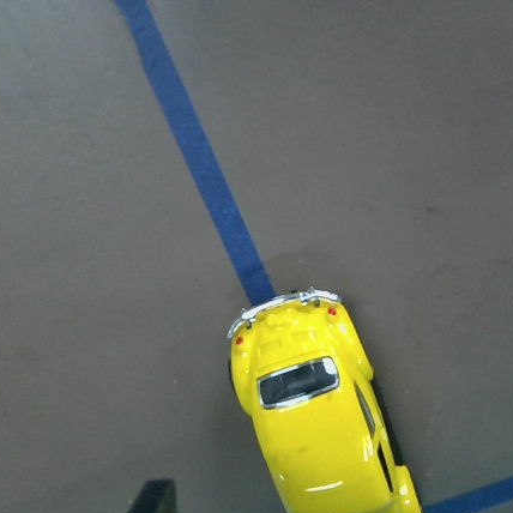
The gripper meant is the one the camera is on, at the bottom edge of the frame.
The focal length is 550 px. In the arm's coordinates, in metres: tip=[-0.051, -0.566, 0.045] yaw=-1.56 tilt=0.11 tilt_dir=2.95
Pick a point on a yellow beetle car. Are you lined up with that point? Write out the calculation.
Yellow beetle car: at (319, 439)
Spot straight below the gripper: (341, 468)
Gap right in the picture ≈ -0.007 m
Gap up in the picture ≈ 0.009 m
Picture right, in the arm's axes = (cos(yaw), sin(yaw)) = (cos(-1.56), sin(-1.56)) = (0.011, -1.000)
Picture up, in the arm's axes = (-sin(yaw), cos(yaw)) = (1.000, 0.011)
Move = gap right × picture right + gap up × picture up = -0.007 × (0.011, -1.000) + 0.009 × (1.000, 0.011) = (0.009, 0.007) m
Goal = tip + move = (-0.051, -0.566) + (0.009, 0.007) = (-0.042, -0.559) m
Distance to move = √(0.009² + 0.007²) = 0.011 m
Lined up (within 0.02 m)? 0.011 < 0.02, so yes
